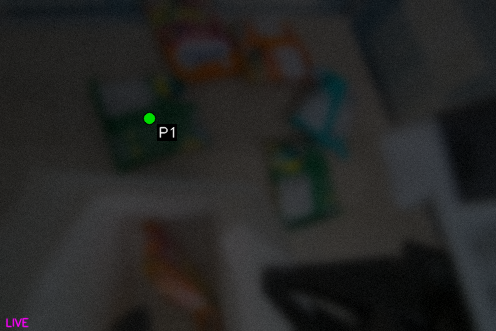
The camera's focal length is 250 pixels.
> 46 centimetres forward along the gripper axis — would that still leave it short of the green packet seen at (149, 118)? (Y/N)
N
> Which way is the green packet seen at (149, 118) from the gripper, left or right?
left
